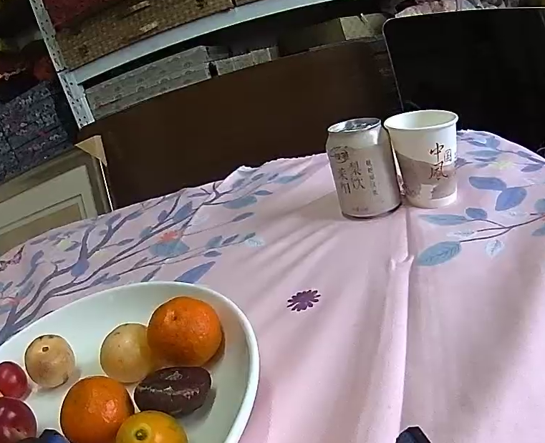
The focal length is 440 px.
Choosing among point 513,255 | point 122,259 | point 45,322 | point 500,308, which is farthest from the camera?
point 122,259

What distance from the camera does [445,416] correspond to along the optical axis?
18.7 cm

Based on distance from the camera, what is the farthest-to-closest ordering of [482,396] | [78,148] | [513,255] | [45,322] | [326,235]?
[78,148]
[326,235]
[45,322]
[513,255]
[482,396]

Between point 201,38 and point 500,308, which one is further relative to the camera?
point 201,38

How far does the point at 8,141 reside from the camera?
138.7 cm

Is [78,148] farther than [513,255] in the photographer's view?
Yes

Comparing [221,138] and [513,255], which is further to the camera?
[221,138]

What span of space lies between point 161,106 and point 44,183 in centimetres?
45.2

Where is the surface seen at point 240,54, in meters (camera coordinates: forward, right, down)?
(1.264, -0.086, -0.507)

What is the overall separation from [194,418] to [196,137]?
108.2cm

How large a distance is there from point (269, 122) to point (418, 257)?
3.020 feet

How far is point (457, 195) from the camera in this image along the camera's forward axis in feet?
1.366

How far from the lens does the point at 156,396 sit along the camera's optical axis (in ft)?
0.710

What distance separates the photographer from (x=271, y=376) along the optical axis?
25.6 cm

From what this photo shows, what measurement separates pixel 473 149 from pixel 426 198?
163 mm

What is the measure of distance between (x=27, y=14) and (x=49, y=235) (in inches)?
48.10

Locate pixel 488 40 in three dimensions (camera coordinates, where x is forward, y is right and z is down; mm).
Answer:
(965, 547, -486)

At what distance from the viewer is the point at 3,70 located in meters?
1.418

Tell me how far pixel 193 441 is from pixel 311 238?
0.246m

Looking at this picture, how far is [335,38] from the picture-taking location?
3.822 ft

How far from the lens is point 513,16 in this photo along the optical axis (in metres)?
0.932

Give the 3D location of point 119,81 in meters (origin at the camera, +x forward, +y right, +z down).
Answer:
(1.259, -0.451, -0.447)

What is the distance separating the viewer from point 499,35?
0.954 m
